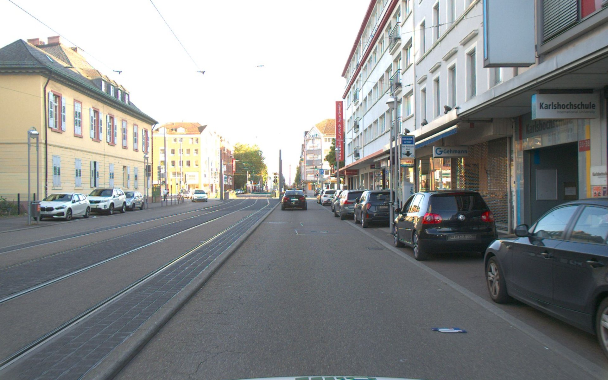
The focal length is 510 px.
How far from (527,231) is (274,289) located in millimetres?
3789

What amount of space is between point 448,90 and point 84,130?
29.2 m

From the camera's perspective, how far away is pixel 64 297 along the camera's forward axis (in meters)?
7.09

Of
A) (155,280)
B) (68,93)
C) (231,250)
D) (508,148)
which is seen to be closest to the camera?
(155,280)

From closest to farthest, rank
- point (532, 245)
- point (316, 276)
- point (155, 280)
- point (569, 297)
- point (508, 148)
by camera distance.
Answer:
point (569, 297)
point (532, 245)
point (155, 280)
point (316, 276)
point (508, 148)

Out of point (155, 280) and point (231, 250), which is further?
point (231, 250)

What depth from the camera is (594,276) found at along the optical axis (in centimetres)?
478

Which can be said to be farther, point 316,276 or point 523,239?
point 316,276

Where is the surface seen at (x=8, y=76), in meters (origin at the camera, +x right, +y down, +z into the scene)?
(-19.48, -6.80, 33.13)

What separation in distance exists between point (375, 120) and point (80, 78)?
81.5 ft

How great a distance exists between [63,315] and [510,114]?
1283 cm

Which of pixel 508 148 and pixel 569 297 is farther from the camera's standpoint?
pixel 508 148

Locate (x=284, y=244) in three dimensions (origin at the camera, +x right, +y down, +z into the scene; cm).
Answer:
(-69, 156, 1438)

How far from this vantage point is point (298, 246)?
45.8ft

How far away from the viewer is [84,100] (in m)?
39.8

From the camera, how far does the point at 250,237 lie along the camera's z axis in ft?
53.3

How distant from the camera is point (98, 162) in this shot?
139 ft

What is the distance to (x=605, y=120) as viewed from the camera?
1098 cm

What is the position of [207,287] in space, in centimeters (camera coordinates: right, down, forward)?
(-161, 152, 810)

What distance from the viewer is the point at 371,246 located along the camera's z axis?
1434 centimetres

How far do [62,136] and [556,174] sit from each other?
32513 mm

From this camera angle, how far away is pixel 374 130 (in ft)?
143

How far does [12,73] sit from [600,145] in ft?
111
